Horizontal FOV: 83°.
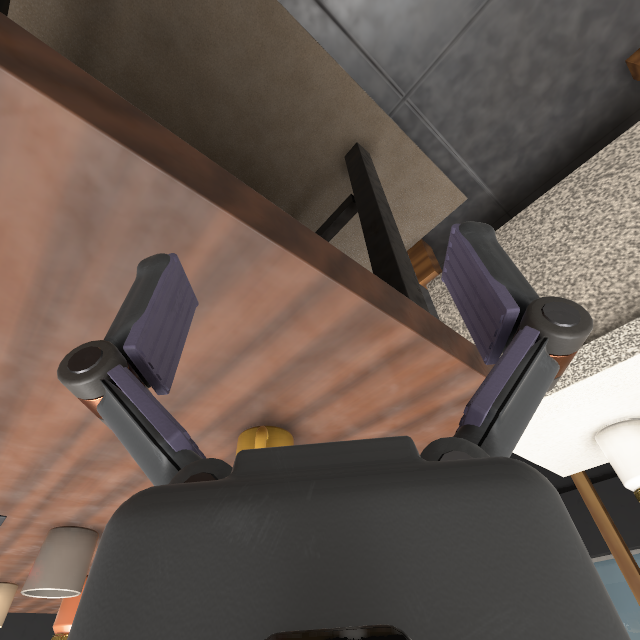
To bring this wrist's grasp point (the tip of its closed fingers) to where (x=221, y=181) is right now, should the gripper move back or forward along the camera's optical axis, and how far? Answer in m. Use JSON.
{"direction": "forward", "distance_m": 0.104}

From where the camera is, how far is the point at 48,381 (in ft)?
1.097

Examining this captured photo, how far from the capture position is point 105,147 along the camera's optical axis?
192 millimetres

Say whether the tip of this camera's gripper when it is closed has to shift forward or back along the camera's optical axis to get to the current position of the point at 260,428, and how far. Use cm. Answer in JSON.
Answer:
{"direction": "forward", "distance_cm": 23.5}

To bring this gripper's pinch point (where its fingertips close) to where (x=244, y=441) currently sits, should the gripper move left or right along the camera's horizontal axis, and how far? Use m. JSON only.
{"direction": "left", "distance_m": 0.083}

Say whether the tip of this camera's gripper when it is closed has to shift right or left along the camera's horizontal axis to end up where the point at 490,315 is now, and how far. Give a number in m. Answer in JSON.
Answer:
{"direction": "right", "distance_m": 0.051}

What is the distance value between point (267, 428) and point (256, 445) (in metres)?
0.052

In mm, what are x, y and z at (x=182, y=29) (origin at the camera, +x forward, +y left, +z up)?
(767, 294, 621)

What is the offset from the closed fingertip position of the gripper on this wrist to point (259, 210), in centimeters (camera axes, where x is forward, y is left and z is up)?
(11.5, 4.1, 5.6)

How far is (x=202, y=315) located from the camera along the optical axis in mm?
284

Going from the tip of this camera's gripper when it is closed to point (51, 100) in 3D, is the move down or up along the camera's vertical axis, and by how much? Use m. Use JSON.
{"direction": "up", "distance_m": 0.087}

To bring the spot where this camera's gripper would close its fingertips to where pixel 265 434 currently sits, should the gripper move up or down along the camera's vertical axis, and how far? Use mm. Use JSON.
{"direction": "down", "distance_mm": 137}

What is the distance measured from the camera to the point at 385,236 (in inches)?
25.02

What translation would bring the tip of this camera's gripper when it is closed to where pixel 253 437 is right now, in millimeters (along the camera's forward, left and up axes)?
(264, 72, -151)

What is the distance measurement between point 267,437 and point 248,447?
2.4cm

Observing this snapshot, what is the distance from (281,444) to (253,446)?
0.101ft

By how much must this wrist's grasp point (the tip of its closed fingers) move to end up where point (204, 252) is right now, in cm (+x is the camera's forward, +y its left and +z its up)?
(10.7, 7.6, 2.5)

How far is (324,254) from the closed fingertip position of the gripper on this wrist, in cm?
14.7

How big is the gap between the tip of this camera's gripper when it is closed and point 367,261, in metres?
1.119

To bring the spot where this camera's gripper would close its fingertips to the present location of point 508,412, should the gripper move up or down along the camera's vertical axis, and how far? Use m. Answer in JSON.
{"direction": "down", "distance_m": 0.041}
